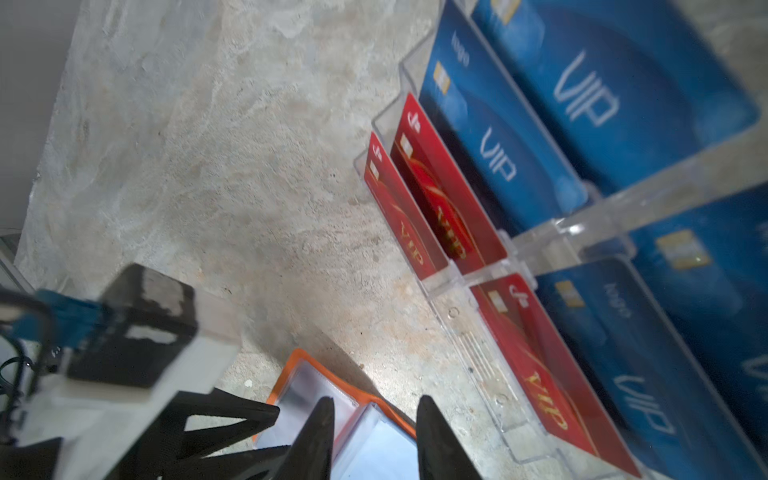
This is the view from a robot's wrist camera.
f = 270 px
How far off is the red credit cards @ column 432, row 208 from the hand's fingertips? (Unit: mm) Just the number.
103
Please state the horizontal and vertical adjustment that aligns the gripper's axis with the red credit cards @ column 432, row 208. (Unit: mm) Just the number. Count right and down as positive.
[37, -42]
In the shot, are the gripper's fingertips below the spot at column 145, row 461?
no
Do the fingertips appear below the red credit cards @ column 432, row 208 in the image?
yes
